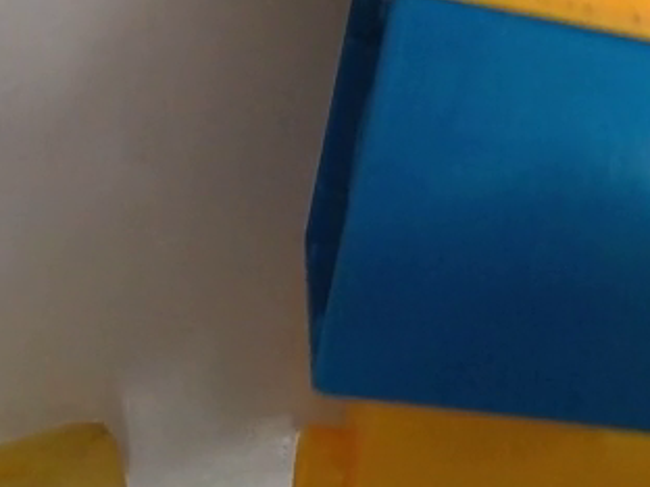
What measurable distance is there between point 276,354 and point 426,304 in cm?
4.0

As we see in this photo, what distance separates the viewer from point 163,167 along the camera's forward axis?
89 millimetres

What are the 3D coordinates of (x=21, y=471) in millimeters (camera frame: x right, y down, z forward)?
(-30, 22, 85)

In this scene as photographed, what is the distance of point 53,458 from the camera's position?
87 mm

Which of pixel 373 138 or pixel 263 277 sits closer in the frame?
pixel 373 138

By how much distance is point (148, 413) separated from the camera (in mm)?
101

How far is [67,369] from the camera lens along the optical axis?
0.10 m

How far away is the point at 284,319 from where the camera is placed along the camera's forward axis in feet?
0.32

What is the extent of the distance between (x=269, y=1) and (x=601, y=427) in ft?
0.17

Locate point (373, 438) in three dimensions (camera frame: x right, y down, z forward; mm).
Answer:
(5, 18, 77)

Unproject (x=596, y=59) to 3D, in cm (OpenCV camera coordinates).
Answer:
(1.9, -1.3, 5.6)

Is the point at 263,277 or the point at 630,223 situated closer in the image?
the point at 630,223

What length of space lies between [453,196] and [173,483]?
0.203 feet

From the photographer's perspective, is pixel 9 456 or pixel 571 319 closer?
pixel 571 319

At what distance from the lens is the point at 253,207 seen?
9.2cm

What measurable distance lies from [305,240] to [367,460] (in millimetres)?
26

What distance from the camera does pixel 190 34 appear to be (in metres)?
0.08

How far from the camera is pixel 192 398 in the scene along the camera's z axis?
3.95 inches

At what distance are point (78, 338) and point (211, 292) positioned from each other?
1.6 cm

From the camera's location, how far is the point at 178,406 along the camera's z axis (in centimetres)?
10.1

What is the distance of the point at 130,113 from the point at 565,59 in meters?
0.05
